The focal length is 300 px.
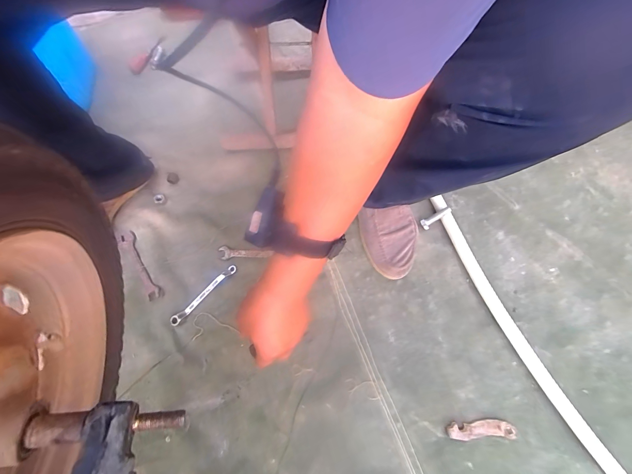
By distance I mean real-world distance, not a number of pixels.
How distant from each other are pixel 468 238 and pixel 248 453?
498 millimetres

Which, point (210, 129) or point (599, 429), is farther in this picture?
point (210, 129)

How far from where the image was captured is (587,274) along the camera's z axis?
524 millimetres

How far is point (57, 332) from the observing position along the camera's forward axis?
0.297 metres

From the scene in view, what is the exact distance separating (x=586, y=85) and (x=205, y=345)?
545 millimetres

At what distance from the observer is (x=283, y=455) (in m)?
0.441

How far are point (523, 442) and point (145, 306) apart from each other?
62.9cm

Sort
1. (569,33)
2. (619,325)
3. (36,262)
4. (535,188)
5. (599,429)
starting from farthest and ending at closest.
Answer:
(535,188) → (619,325) → (599,429) → (36,262) → (569,33)

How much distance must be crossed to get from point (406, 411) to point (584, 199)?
0.526 metres

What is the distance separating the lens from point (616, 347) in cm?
48.1

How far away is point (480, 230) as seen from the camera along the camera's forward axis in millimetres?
576

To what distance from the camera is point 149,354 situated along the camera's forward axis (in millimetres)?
503

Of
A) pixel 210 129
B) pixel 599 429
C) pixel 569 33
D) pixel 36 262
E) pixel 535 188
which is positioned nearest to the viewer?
pixel 569 33

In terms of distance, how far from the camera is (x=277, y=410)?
46.7 centimetres

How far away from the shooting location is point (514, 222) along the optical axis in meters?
0.573

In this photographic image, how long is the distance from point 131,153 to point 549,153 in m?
0.631

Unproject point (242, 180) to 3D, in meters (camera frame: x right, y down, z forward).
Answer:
(-0.149, -0.116, 0.619)

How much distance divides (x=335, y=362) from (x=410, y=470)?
0.174 metres

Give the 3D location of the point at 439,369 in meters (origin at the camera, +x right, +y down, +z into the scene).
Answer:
(0.196, 0.211, 0.481)

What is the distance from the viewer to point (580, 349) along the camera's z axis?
48.2cm

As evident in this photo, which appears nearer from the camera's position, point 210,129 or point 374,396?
point 374,396

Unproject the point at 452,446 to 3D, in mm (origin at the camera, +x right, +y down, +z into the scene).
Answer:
(199, 307, 443)

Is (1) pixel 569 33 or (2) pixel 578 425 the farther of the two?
(2) pixel 578 425
